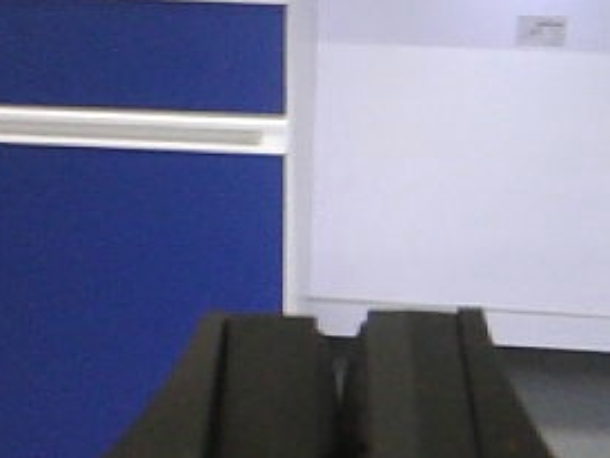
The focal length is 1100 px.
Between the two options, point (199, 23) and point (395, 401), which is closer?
point (395, 401)

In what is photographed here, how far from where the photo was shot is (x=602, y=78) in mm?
1308

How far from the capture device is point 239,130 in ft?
3.25

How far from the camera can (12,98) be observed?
3.243ft

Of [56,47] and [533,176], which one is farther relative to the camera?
[533,176]

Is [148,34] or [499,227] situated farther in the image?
[499,227]

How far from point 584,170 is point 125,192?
0.63 m

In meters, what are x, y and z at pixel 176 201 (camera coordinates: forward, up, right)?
(1.031, 0.026, -0.119)

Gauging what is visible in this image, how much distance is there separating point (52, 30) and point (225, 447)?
90.0cm

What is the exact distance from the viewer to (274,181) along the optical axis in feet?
3.33

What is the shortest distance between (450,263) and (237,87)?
0.60m

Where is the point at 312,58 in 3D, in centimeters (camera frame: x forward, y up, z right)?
(124.6, 19.5, 0.8)

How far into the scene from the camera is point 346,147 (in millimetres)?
1391

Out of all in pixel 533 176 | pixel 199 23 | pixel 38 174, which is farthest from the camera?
pixel 533 176

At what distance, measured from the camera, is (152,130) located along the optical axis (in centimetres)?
99.5

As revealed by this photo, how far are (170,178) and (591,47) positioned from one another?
0.56 meters

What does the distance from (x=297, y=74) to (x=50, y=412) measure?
450mm

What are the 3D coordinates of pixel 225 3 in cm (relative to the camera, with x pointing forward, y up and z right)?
(92.2, 19.2, -6.8)

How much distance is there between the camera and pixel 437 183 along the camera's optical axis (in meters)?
1.41

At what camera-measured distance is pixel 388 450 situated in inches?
3.65

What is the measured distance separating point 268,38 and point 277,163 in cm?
12.4

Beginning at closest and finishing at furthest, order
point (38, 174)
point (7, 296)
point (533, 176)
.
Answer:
point (38, 174) → point (7, 296) → point (533, 176)

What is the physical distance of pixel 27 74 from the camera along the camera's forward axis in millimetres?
973
